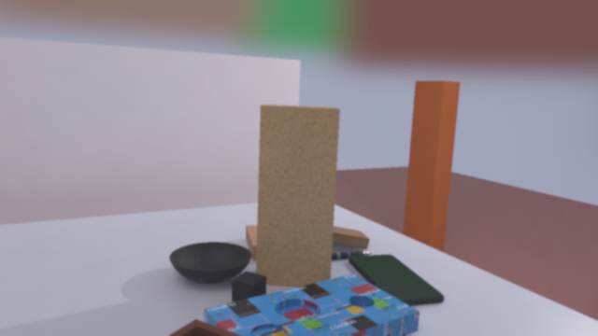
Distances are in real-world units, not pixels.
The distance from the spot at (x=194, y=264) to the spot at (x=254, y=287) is 142 mm.
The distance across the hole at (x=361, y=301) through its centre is 30 mm.
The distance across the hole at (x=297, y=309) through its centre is 49 mm.
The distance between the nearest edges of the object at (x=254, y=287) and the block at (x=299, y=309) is 17 mm.
